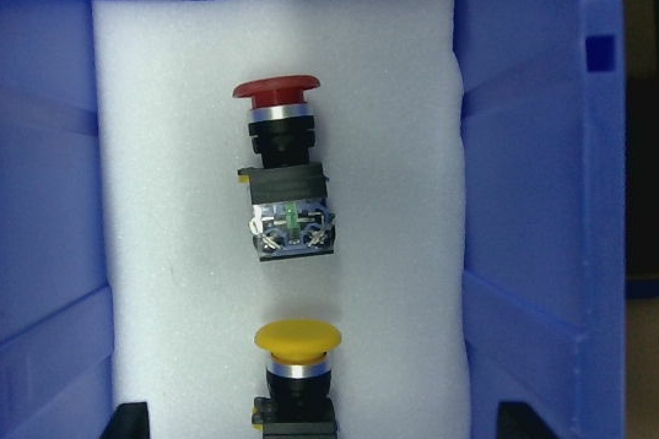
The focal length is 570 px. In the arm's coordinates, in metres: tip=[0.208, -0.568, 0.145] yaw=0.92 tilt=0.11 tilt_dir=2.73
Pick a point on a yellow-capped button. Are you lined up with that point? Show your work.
Yellow-capped button: at (293, 341)
Where the gripper would land: (319, 338)
Gap right in the image ≈ -0.011 m
Gap up in the image ≈ -0.001 m
Image right, in the arm's axes = (cos(yaw), sin(yaw)) = (cos(0.92), sin(0.92)) = (0.606, 0.796)
Image up, in the arm's axes = (-sin(yaw), cos(yaw)) = (-0.796, 0.606)
Move = gap right · image right + gap up · image up = -0.011 · (0.606, 0.796) + (-0.001) · (-0.796, 0.606) = (-0.006, -0.009) m
Goal = tip + move = (0.208, -0.568) + (-0.006, -0.009) = (0.202, -0.577) m
Distance to move = √((-0.006)² + (-0.009)²) = 0.011 m
Lined up (within 0.02 m)? 0.011 < 0.02, so yes
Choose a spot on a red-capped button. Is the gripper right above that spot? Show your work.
Red-capped button: at (271, 91)
Where the gripper would land: (319, 338)
Gap right in the image ≈ -0.017 m
Gap up in the image ≈ 0.106 m
Image right, in the arm's axes = (cos(yaw), sin(yaw)) = (cos(0.92), sin(0.92)) = (0.606, 0.796)
Image up, in the arm's axes = (-sin(yaw), cos(yaw)) = (-0.796, 0.606)
Move = gap right · image right + gap up · image up = -0.017 · (0.606, 0.796) + 0.106 · (-0.796, 0.606) = (-0.095, 0.051) m
Goal = tip + move = (0.208, -0.568) + (-0.095, 0.051) = (0.113, -0.517) m
Distance to move = √((-0.095)² + 0.051²) = 0.108 m
Lined up (within 0.02 m)? 0.108 ≥ 0.02, so no
